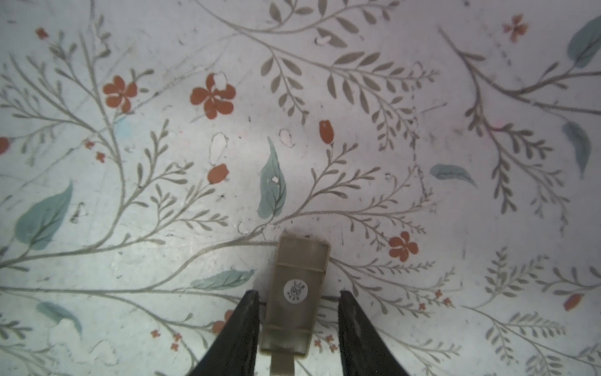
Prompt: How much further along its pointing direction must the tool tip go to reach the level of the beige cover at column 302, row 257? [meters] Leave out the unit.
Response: 0.009

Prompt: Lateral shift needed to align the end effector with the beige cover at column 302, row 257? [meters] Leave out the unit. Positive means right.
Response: 0.003

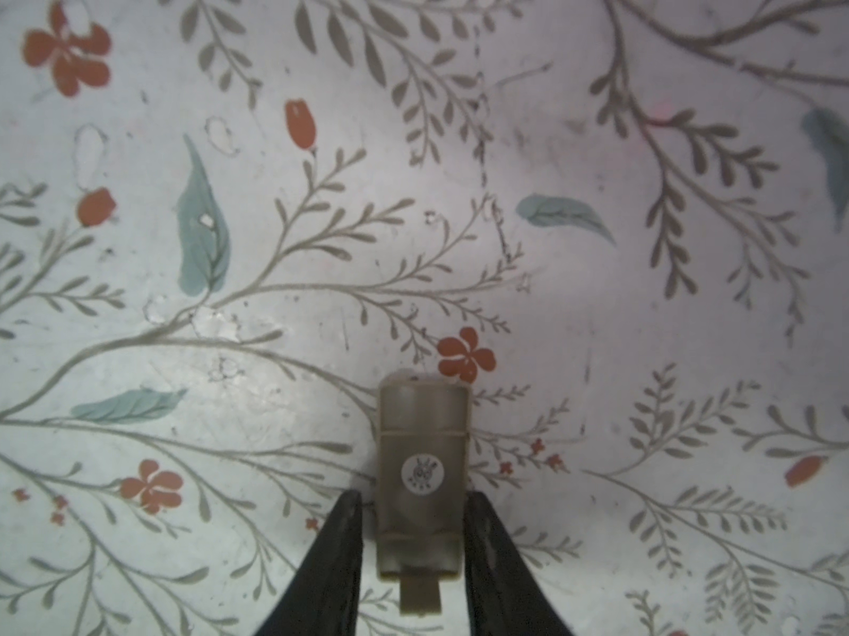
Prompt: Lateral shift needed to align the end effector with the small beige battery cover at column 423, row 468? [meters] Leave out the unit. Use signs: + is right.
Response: 0.004

